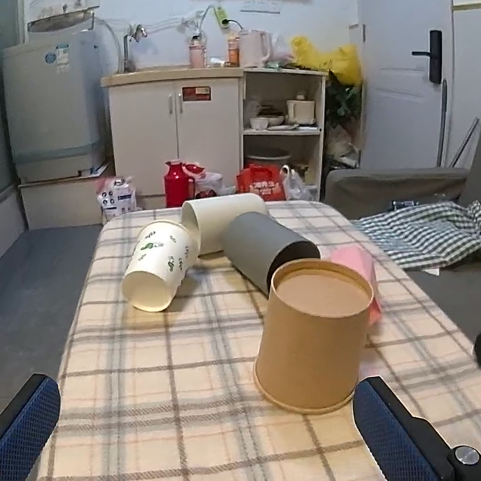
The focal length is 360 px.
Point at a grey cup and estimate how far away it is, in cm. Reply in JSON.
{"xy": [266, 250], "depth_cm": 35.2}
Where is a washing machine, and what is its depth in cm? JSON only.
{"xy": [54, 103], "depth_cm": 160.8}
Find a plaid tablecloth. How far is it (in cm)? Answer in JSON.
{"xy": [194, 438], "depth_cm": 23.6}
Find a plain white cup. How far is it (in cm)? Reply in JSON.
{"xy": [224, 221], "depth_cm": 43.1}
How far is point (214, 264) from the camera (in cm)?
45.1
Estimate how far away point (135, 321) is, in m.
0.353
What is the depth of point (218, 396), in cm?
27.1
